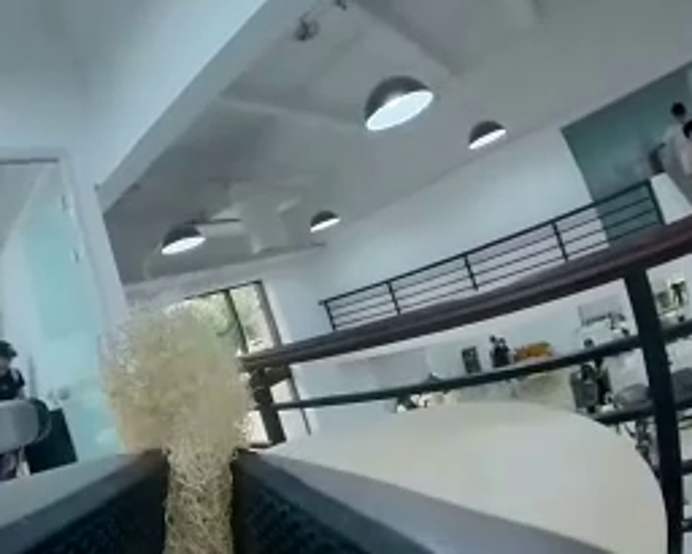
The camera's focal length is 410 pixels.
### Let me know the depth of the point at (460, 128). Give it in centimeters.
554.6 centimeters.

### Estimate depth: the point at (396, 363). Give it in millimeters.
6740 millimeters.

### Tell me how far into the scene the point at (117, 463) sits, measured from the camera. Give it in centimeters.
8.8 centimeters.

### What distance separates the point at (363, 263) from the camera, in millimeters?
6756 millimeters.

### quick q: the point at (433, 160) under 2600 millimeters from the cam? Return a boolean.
False

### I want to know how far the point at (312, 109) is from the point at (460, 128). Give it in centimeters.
220.4 centimeters.

